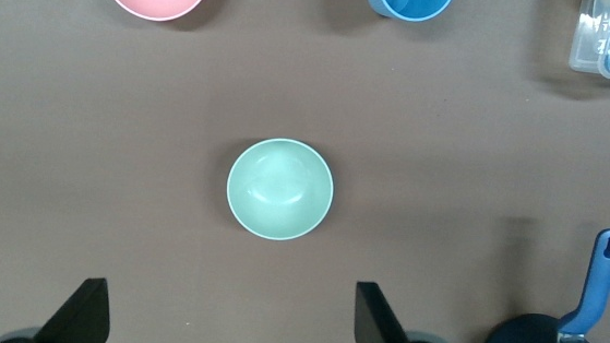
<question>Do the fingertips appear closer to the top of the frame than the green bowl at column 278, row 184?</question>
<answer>No.</answer>
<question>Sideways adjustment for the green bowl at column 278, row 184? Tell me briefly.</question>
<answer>Something like 36 millimetres right.</answer>
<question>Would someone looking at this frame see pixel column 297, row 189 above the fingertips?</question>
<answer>Yes.</answer>
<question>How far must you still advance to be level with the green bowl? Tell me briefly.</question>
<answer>416 millimetres forward.</answer>
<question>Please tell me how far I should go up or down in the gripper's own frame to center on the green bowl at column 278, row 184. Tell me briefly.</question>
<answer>The gripper should go 53 millimetres down.</answer>
